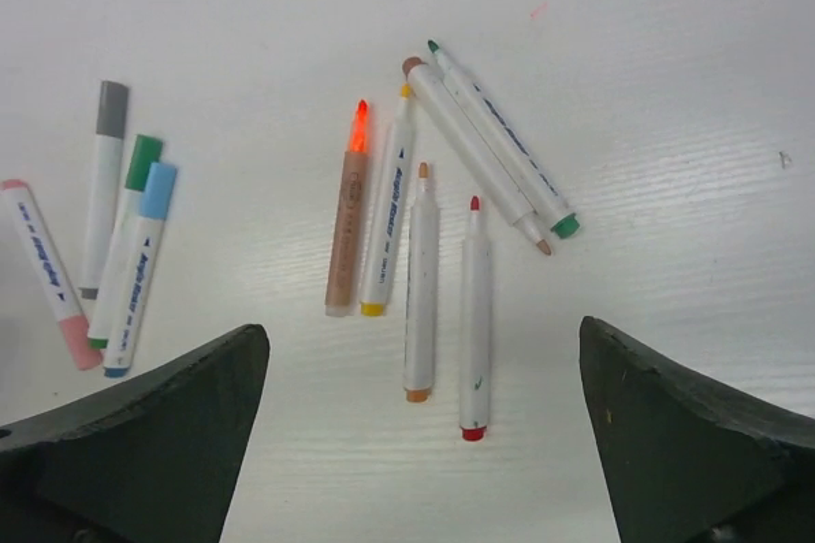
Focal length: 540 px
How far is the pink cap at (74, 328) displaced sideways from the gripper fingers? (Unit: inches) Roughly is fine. It's 8 inches to the left.
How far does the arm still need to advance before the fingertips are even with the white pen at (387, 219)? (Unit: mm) 100 millimetres more.
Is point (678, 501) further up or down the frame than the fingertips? In the frame, point (678, 501) appears further down.
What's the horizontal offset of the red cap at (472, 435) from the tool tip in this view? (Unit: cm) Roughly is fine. Estimate: 2 centimetres to the right.
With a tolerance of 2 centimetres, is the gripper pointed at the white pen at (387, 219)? No
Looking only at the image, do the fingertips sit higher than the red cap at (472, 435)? Yes.
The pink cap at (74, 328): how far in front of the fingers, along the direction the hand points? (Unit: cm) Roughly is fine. 9 centimetres along the approach axis.
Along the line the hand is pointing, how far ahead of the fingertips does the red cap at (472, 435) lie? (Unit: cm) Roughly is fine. The red cap at (472, 435) is 2 centimetres ahead.
